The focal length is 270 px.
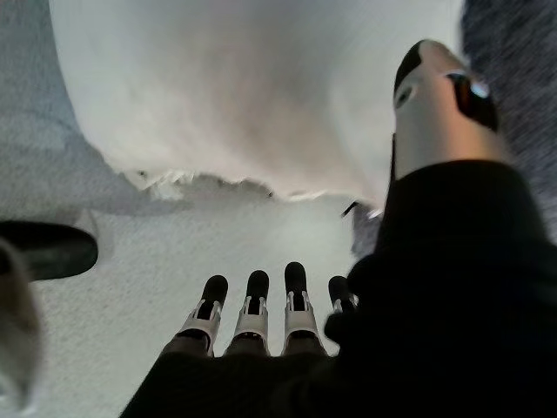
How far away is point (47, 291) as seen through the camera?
289mm

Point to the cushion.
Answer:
[234, 88]

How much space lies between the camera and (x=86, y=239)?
0.975 ft

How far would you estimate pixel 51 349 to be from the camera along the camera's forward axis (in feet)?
0.984

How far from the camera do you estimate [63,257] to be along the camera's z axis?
287 millimetres

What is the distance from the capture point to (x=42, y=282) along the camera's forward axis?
286mm

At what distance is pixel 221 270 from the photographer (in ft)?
1.295
